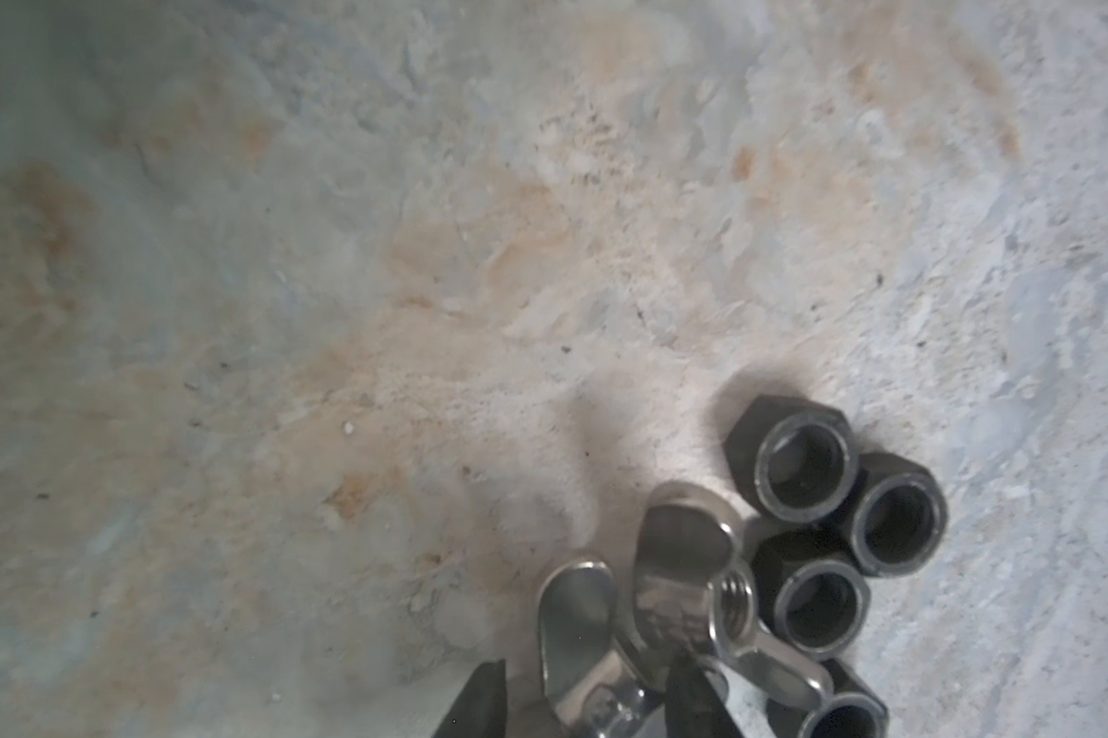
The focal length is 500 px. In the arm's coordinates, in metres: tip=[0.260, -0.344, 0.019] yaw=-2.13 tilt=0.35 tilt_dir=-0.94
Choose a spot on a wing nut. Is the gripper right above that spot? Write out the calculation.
Wing nut: pixel (589, 699)
Going straight down, the gripper lands at: (576, 673)
Error right in the image ≈ 0.003 m
Error up in the image ≈ -0.004 m
Image right, in the arm's axes = (cos(yaw), sin(yaw)) = (cos(-2.13), sin(-2.13)) = (-0.531, -0.848)
Image up, in the arm's axes = (-sin(yaw), cos(yaw)) = (0.848, -0.531)
Move = error right × image right + error up × image up = 0.003 × (-0.531, -0.848) + (-0.004) × (0.848, -0.531) = (-0.005, 0.000) m
Target = tip + move = (0.260, -0.344) + (-0.005, 0.000) = (0.255, -0.344) m
Length of the move = √((-0.005)² + 0.000²) = 0.005 m
Lined up (within 0.02 m)? 0.005 < 0.02, so yes
